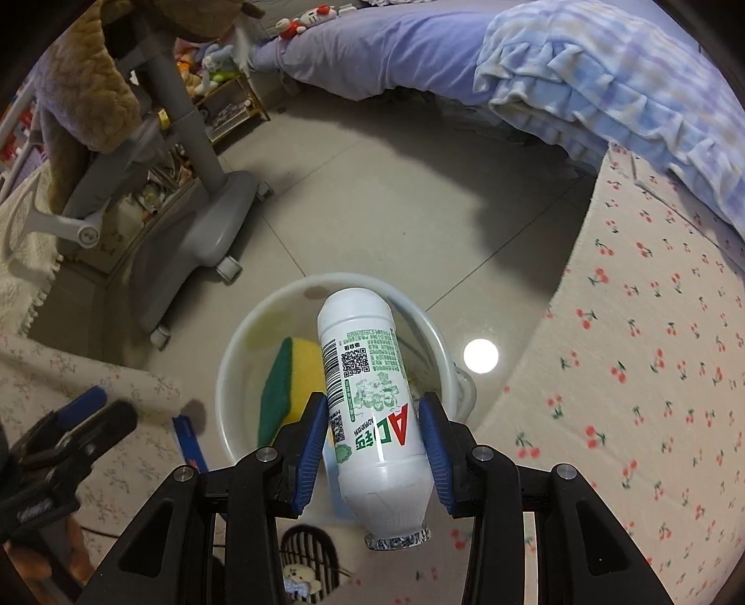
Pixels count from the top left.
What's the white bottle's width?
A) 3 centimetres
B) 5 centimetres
A
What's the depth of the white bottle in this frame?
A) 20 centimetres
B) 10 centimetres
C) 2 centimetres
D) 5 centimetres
B
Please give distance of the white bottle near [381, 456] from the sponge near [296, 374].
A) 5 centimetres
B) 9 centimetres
B
